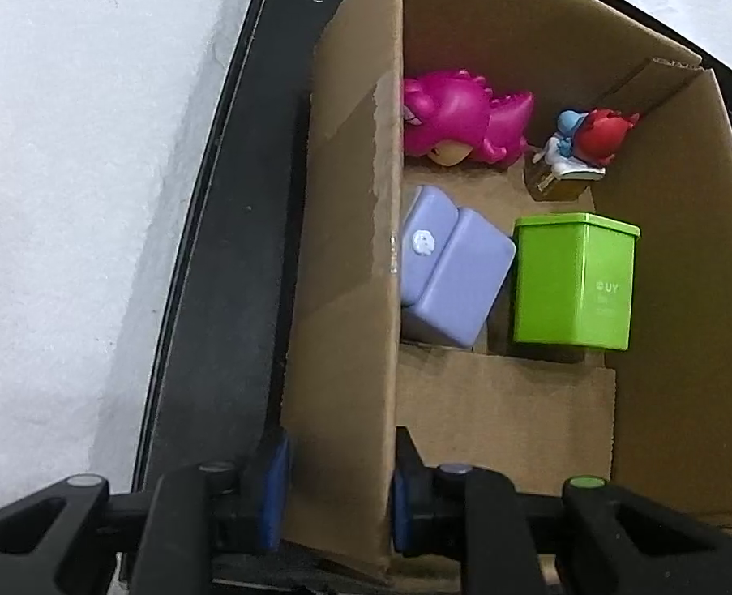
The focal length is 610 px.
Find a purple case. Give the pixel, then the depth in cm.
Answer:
(451,276), 20.1 cm

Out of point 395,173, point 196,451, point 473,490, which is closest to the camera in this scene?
point 473,490

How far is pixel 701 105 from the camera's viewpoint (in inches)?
8.72

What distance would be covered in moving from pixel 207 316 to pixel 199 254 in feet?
0.081

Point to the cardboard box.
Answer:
[695, 284]

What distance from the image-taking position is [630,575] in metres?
0.063

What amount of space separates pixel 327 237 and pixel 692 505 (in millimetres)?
164

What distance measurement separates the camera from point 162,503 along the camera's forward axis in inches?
3.40

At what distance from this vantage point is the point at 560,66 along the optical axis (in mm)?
231

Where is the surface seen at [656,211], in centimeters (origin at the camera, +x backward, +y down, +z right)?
(-24.3, -3.7, 12.7)

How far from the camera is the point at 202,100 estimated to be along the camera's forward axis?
0.242 m

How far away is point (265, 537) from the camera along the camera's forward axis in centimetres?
9.5

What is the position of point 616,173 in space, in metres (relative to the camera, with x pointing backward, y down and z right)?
(-0.268, -0.059, 0.119)

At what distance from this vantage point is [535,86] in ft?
0.799

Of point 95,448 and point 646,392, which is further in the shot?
point 646,392

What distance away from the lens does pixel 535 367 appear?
9.46 inches

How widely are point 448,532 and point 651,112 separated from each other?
0.228 meters

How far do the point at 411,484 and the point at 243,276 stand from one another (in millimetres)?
138

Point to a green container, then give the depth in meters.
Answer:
(577,284), 0.213 meters

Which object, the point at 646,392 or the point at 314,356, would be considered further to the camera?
the point at 646,392

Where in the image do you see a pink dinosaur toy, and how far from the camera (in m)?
(460, 126), 0.233 m
